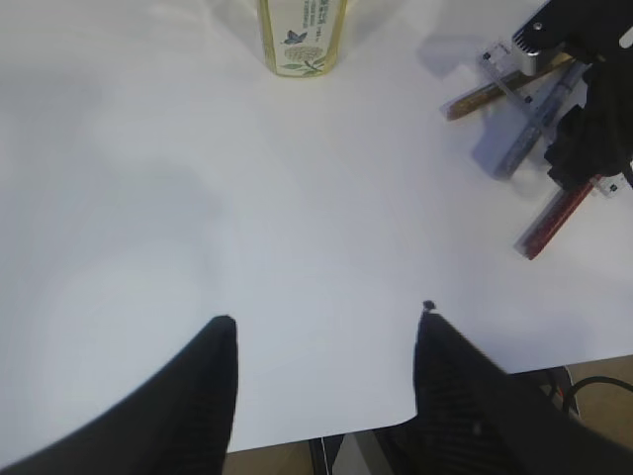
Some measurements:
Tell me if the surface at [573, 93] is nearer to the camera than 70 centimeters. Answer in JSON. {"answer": true}
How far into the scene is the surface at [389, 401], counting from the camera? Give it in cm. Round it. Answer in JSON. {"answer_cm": 39}
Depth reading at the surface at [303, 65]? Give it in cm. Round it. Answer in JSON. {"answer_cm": 38}
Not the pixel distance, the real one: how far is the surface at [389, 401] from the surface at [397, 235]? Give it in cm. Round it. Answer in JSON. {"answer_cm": 13}
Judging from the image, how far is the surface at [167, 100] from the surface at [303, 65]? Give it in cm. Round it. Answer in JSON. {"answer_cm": 12}
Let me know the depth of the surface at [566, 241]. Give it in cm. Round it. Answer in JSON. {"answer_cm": 41}
